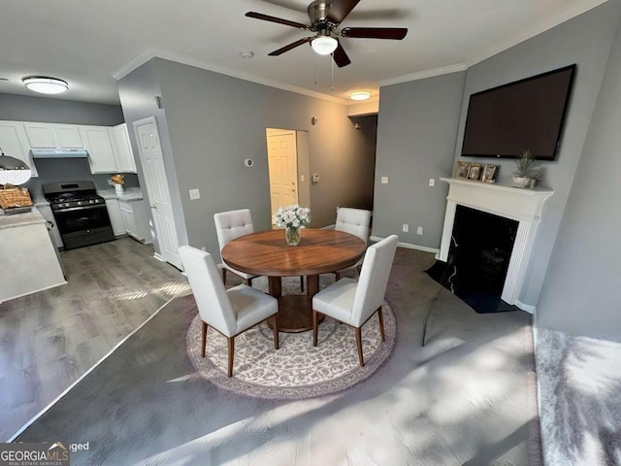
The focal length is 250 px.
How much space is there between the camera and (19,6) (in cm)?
185

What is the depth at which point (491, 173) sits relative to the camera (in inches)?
113

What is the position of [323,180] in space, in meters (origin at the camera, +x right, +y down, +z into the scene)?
(0.27, -1.11, 5.29)

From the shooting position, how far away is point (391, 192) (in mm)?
4410

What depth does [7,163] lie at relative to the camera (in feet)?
10.2

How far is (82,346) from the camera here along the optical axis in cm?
219

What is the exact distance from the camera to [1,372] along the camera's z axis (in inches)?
76.4

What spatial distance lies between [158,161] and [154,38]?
1322 millimetres

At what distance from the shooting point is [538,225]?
239 cm

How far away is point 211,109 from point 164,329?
2.64m

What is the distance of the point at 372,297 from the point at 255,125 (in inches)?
122

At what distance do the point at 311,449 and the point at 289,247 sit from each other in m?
1.42

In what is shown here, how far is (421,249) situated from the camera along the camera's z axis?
4.22 m

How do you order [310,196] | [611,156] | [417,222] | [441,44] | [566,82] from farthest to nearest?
[310,196], [417,222], [441,44], [566,82], [611,156]

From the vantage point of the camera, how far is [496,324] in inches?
92.8

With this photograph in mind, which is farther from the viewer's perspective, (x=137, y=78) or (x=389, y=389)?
(x=137, y=78)

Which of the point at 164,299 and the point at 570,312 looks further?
the point at 164,299

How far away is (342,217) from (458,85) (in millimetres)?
2440

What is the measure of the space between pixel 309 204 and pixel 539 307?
374 cm

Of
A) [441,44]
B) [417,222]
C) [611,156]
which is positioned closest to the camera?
[611,156]

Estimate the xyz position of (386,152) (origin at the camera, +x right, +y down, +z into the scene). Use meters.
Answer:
(1.29, -1.36, 4.29)

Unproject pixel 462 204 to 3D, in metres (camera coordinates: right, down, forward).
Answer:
(1.96, -0.37, 3.27)

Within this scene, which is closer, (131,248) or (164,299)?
(164,299)
